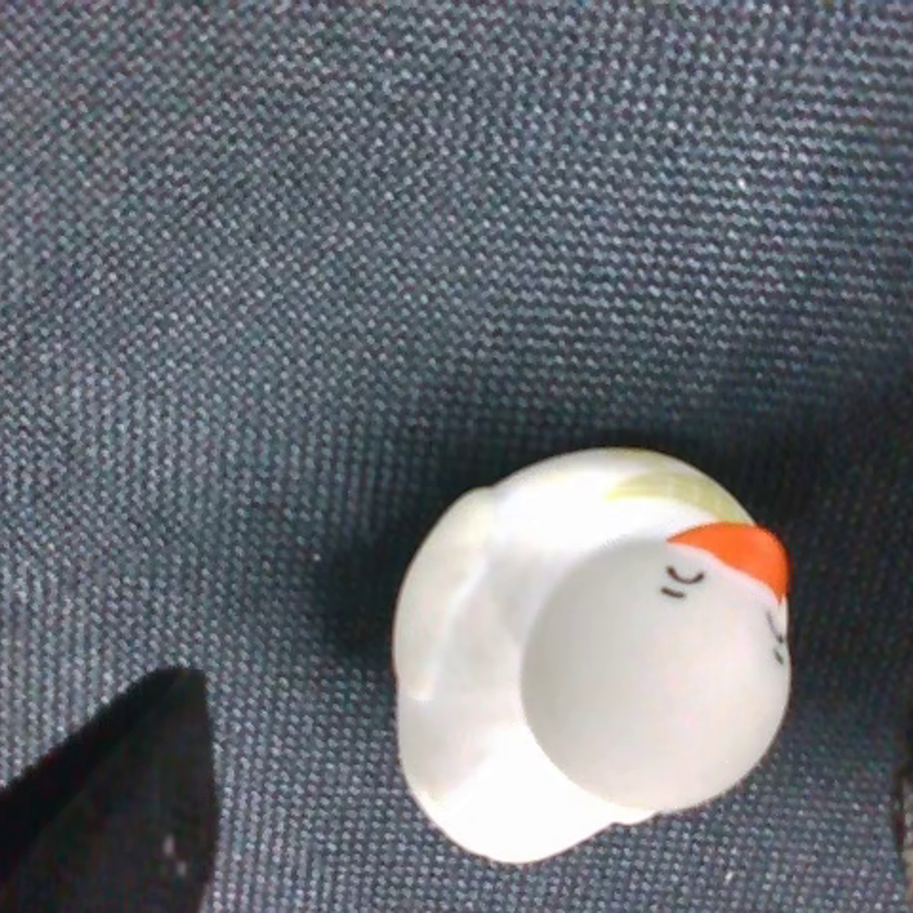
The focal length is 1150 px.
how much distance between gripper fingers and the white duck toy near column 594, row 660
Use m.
0.015 meters
